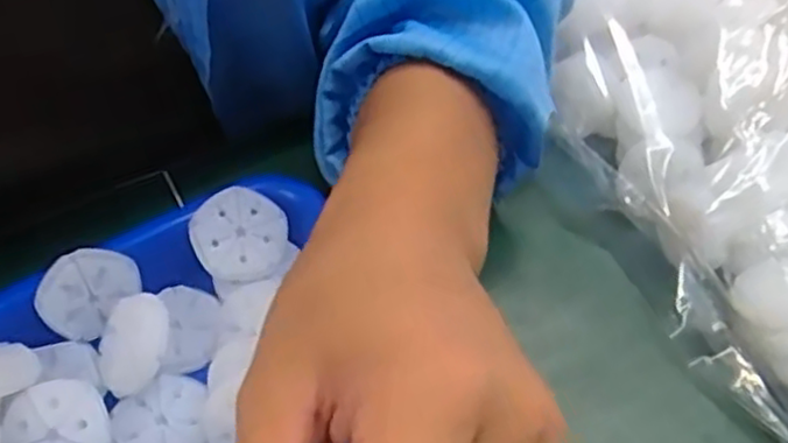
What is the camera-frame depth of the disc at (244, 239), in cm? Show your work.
Opposite edges: (188, 233), (288, 233)
Real size across the view: about 4.1 cm
Size in pixels = 288 - 188 = 100 px
Focal length: about 780 px
Distance from the camera = focal length * real size / size in pixels = 780 * 4.1 / 100 = 32.0 cm
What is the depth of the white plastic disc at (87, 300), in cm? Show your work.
Opposite edges: (121, 253), (51, 329)
Real size across the view: about 4.0 cm
Size in pixels = sqrt((121 - 51)^2 + (329 - 253)^2) = 103 px
Distance from the camera = focal length * real size / size in pixels = 780 * 4.0 / 103 = 30.3 cm
